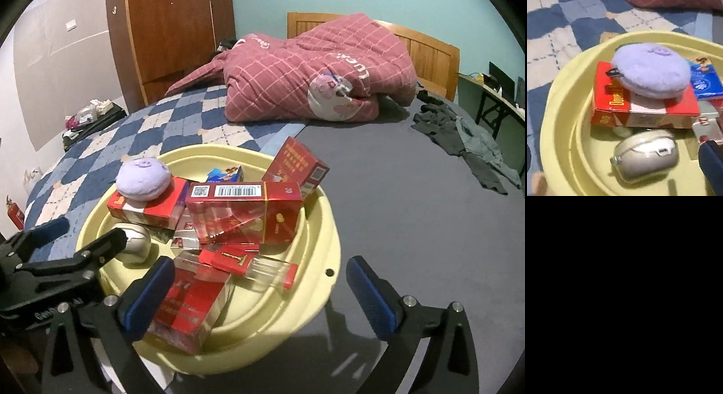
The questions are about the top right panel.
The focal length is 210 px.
The breadth of the purple plush puff seen at x=650, y=69 is about 8.1 centimetres.
The vector from the purple plush puff seen at x=650, y=69 to the pale yellow basin seen at x=560, y=122 has a length of 10.7 centimetres.
